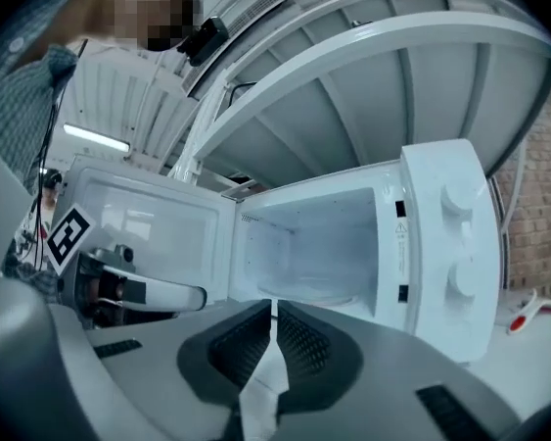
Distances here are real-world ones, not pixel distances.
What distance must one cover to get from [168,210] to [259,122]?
0.258 m

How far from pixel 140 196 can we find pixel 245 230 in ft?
0.762

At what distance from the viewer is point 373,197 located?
205 mm

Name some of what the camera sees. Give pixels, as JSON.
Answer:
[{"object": "plate", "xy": [317, 293]}]

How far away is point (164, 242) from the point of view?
0.233 meters

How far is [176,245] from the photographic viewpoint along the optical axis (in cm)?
24.8

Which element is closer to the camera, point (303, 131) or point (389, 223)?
point (389, 223)

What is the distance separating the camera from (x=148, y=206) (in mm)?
213

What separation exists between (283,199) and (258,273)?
224 mm

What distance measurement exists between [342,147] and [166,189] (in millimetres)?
411

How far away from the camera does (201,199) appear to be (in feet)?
0.931

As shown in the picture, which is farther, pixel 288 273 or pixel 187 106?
pixel 187 106

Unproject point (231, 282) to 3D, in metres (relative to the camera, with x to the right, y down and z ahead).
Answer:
(-0.100, 0.142, 0.315)

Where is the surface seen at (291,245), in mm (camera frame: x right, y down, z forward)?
(56, 89, 521)

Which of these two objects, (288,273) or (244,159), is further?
(288,273)

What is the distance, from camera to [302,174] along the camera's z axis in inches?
19.83

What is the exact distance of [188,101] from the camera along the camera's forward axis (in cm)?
122.2

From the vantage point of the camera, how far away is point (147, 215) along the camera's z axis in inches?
8.34
